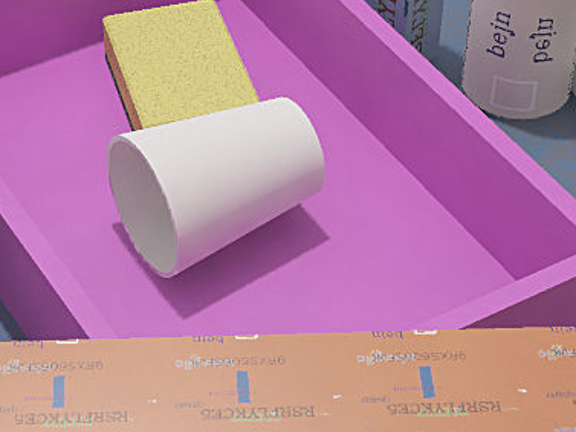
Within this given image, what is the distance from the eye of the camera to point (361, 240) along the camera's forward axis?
1.017 meters

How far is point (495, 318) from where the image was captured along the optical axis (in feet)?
2.901

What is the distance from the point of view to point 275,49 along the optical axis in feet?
3.734

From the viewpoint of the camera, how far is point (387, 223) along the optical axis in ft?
3.370

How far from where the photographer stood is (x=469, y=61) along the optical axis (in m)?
1.092

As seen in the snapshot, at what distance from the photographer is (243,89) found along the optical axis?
1060 mm

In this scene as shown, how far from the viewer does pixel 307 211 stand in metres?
1.033
